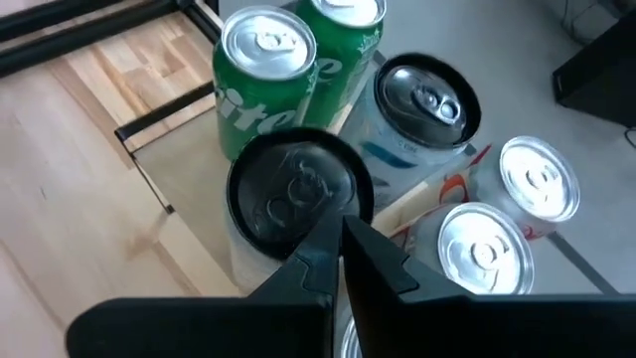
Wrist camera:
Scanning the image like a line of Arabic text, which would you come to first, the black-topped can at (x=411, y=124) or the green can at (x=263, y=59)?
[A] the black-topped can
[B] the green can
[A] the black-topped can
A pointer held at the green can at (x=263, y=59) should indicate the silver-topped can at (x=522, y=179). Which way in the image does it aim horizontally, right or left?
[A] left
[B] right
[B] right
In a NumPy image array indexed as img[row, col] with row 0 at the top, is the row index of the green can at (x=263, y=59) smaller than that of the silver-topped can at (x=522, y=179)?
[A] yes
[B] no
[A] yes
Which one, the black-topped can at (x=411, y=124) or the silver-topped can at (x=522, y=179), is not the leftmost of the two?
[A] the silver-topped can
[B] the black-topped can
[A] the silver-topped can
